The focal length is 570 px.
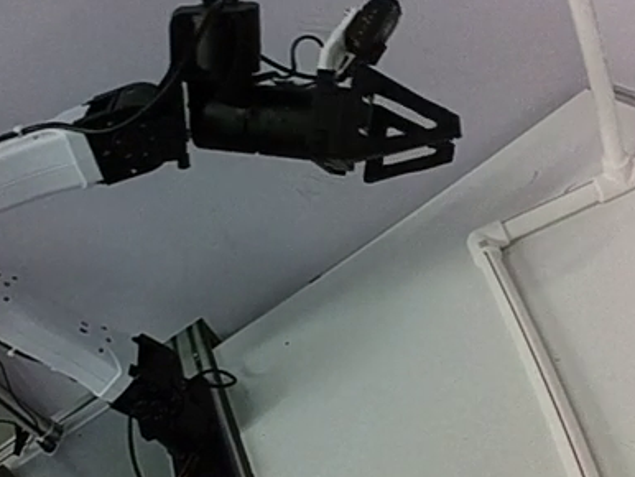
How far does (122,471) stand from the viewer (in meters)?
0.686

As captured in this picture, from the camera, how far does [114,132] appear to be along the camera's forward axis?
1.337 feet

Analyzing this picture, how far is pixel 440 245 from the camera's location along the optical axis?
0.734m

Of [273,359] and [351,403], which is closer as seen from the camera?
[351,403]

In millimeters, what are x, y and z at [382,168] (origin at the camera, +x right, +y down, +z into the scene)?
(55, -59, 479)

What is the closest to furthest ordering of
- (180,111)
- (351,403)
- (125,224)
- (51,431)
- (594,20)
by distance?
(180,111) < (594,20) < (351,403) < (125,224) < (51,431)

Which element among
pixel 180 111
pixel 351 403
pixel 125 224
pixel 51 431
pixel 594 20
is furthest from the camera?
pixel 51 431

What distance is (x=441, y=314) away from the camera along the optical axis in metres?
0.643

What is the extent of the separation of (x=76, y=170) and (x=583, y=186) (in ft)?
1.834

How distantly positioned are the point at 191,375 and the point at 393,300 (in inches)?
11.67

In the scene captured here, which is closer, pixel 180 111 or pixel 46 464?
pixel 180 111

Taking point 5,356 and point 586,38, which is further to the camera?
point 5,356

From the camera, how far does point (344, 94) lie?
382mm

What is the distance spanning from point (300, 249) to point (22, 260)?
0.391 m

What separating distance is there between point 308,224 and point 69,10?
0.427m

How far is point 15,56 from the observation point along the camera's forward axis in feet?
1.884

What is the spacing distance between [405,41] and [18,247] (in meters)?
0.583

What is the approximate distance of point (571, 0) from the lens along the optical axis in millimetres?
504

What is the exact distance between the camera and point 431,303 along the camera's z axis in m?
0.665

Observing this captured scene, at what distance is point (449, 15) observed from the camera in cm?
72.6

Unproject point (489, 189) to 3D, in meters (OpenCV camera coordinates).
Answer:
(0.240, -0.068, 0.766)

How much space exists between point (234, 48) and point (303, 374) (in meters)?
0.417

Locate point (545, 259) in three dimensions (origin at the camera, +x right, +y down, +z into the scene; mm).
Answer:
(265, 23, 625)
